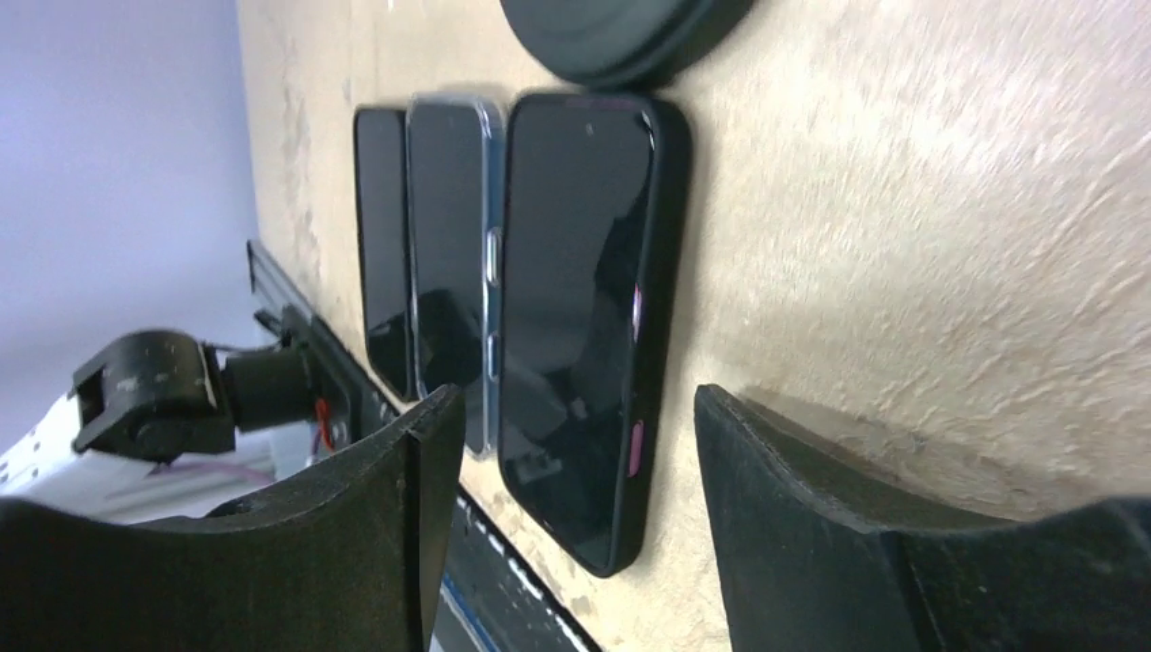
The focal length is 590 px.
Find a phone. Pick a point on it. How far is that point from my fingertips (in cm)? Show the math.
Where the fingertips would meet: at (580, 396), depth ≈ 15.0 cm
Phone: at (597, 146), depth ≈ 16.1 cm
Forward = object depth - fingertip depth = 16.1 - 15.0 = 1.1 cm
Right of the fingertips ≈ 0.5 cm
Down from the fingertips ≈ -6.7 cm
Straight-line distance = √(forward² + right² + down²) = √(1.1² + 0.5² + (-6.7)²) = 6.8 cm
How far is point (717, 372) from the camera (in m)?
0.15
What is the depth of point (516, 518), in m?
0.26
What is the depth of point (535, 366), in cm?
20.4
